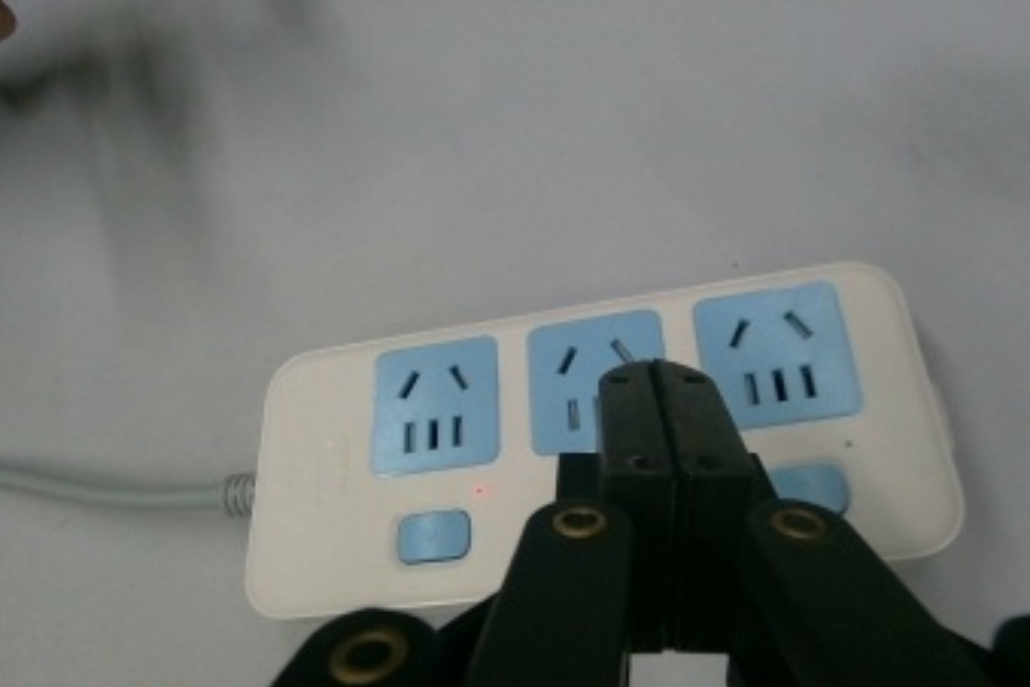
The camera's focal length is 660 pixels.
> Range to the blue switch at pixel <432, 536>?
6.1 inches.
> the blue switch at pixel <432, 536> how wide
0.4 inches.
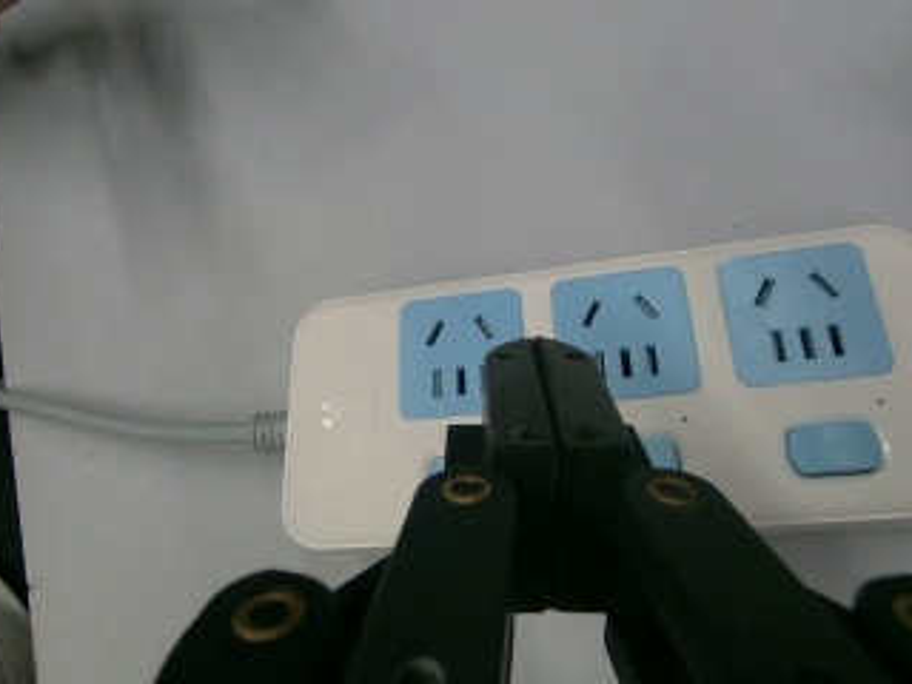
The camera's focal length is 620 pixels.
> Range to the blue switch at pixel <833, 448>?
5.3 inches.
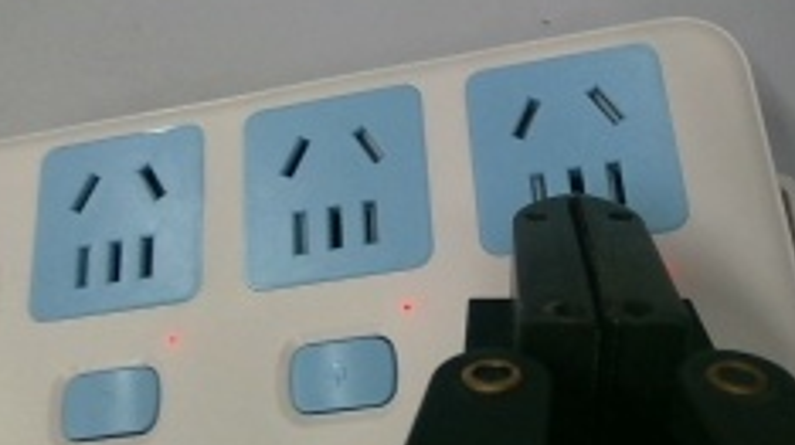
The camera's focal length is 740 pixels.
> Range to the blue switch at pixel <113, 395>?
4.9 inches.
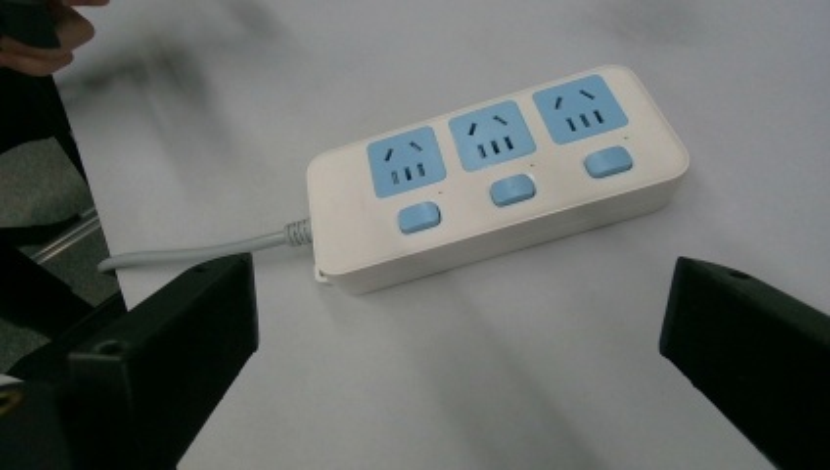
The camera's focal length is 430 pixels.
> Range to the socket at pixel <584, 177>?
7.1 inches.
